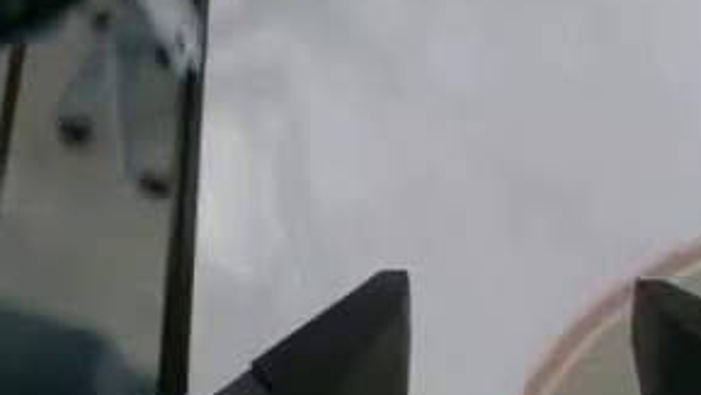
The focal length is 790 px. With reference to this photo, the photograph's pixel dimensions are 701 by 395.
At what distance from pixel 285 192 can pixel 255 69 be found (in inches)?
4.05

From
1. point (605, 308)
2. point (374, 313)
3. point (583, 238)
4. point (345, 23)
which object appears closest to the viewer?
point (374, 313)

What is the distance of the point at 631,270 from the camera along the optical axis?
1.100 ft

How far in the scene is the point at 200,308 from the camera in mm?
481

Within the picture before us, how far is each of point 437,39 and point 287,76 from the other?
110 mm

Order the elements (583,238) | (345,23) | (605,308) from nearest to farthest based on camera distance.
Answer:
(605,308), (583,238), (345,23)

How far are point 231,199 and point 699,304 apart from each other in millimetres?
428

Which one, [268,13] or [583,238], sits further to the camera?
[268,13]

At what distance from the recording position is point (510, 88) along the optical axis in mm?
409

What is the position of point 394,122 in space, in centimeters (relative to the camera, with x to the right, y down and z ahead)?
(2.6, -4.3, 44.8)

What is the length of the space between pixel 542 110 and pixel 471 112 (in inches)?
1.62

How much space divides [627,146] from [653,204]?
33 mm

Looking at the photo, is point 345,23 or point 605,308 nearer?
point 605,308

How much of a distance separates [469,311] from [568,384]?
147 mm

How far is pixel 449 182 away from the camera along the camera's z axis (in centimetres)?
41.0

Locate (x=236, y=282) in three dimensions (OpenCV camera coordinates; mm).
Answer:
(-65, 49, 472)

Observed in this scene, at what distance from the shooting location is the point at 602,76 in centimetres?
37.9

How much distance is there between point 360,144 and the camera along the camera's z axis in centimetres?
45.6

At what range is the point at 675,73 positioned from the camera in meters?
0.36

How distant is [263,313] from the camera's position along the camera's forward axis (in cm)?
45.2

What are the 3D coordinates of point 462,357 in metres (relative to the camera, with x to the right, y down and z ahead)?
(0.053, 0.075, 0.369)

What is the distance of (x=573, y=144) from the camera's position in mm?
375

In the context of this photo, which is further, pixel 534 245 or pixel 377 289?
pixel 534 245
